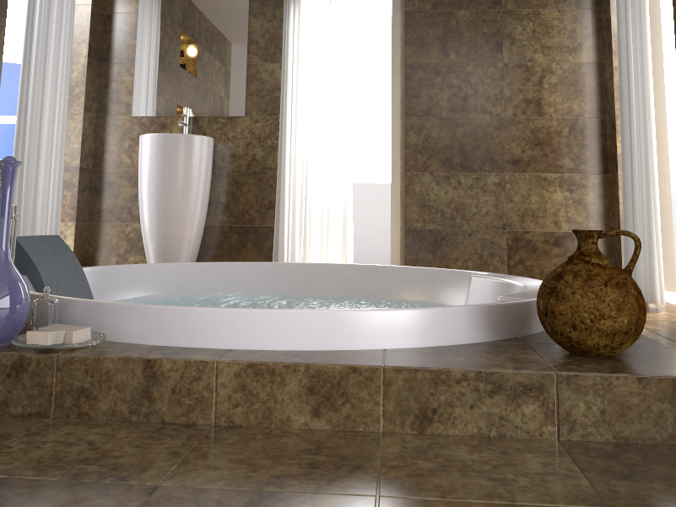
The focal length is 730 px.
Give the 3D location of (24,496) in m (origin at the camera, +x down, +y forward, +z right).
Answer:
(0.35, 1.16, -0.46)

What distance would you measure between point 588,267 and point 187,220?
3171 mm

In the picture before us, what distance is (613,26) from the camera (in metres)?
4.33

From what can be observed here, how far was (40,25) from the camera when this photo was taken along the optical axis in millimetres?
3854

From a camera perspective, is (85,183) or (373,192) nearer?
(85,183)

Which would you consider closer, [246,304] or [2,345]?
[2,345]

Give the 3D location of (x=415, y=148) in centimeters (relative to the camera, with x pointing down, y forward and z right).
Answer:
(-67, 466, 50)

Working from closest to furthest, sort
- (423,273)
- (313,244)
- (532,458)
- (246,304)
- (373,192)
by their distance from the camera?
(532,458) < (246,304) < (423,273) < (313,244) < (373,192)

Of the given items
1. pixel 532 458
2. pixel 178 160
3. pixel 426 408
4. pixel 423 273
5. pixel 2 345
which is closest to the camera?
pixel 532 458

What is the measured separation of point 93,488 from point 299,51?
3839mm

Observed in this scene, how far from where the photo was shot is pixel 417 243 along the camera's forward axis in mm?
4688

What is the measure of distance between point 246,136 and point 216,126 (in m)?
0.21

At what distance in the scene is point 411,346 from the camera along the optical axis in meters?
1.73

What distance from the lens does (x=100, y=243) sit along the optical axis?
15.9 ft

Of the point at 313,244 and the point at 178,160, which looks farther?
the point at 313,244

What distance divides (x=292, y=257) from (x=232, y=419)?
3162 millimetres

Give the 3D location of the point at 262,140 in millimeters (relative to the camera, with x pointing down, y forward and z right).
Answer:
(-733, 4738, -499)

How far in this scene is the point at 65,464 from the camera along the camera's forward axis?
130 centimetres

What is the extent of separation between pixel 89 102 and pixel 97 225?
812 millimetres

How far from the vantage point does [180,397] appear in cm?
155

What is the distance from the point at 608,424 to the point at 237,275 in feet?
6.79

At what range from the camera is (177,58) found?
475 centimetres

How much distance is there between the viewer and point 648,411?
4.84 feet
